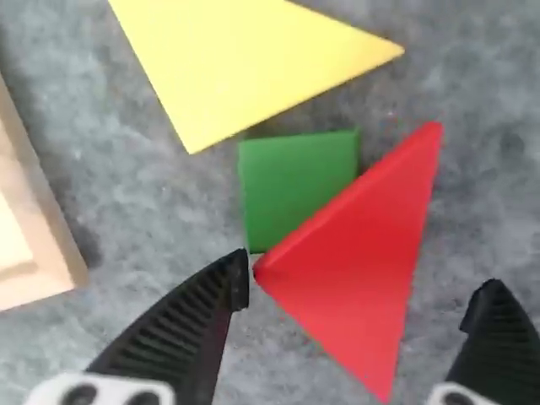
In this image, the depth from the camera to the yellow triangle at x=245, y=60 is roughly 10.8cm.
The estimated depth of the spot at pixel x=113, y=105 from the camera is 12.2cm.
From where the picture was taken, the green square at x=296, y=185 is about 11.6cm away.
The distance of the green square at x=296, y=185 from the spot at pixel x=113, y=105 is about 6.3cm.
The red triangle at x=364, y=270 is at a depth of 11.1cm.
